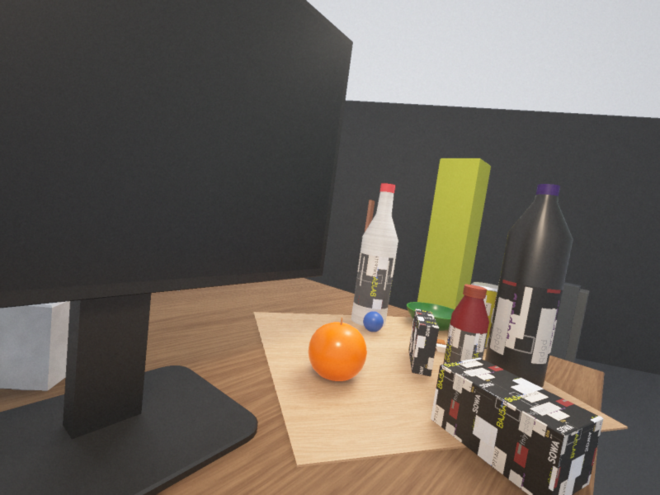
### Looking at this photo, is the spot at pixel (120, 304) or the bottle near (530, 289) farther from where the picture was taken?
bottle near (530, 289)

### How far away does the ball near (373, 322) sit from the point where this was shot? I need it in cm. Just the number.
65.3

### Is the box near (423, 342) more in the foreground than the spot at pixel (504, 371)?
No

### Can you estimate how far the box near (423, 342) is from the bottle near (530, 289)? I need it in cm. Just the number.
17.9

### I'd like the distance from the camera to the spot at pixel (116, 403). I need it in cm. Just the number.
30.3

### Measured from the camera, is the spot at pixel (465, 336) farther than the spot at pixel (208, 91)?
Yes

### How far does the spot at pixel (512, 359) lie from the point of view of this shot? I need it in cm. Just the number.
51.3

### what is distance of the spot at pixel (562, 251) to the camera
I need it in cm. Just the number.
49.0

